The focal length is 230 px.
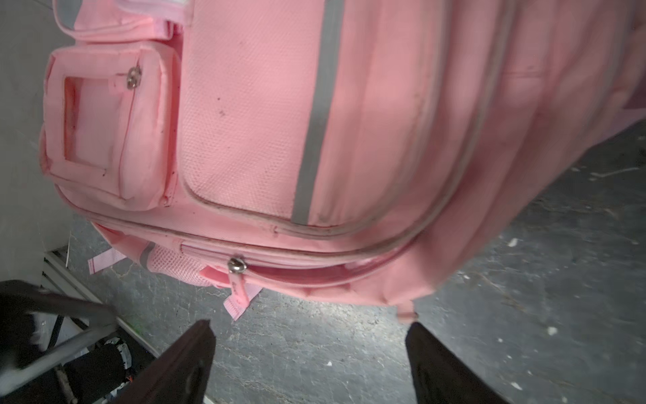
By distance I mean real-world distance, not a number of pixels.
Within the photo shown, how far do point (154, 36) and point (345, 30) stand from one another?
147mm

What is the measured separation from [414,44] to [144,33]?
0.192 m

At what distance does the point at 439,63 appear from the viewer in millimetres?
108

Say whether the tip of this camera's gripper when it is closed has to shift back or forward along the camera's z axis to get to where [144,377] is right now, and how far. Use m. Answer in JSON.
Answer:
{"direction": "back", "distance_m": 0.028}

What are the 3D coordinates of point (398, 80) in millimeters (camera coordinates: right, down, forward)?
(44, -57, 114)

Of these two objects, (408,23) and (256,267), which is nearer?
(408,23)

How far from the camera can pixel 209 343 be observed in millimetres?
91

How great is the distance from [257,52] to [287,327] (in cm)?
24.1

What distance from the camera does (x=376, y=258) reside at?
0.147m

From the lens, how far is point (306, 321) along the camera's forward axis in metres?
0.240

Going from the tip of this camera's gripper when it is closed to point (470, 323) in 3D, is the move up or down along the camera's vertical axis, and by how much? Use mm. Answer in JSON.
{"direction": "down", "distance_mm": 41}

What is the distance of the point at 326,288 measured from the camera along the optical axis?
157 mm

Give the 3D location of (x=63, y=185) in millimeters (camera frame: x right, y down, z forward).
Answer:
(-230, -15, 211)

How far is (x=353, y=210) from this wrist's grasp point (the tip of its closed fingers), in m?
0.063

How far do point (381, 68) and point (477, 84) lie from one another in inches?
1.94

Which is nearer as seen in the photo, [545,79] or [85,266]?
[545,79]

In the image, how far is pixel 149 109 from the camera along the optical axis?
0.552ft

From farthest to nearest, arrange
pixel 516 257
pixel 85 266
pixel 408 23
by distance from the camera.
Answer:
1. pixel 85 266
2. pixel 516 257
3. pixel 408 23

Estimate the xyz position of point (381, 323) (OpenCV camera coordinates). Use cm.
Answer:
(6.6, 10.6, 21.0)

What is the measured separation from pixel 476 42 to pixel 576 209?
0.138 m

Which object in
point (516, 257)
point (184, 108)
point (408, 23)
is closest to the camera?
point (408, 23)

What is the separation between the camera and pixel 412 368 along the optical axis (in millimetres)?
90

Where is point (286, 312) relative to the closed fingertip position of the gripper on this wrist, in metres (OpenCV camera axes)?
(-0.025, 0.064, 0.155)

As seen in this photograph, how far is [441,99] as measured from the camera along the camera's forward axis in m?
0.116

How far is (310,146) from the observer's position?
12.8 cm

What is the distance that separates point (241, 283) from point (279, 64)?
0.453 ft

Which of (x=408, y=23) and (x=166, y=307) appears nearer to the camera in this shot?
(x=408, y=23)
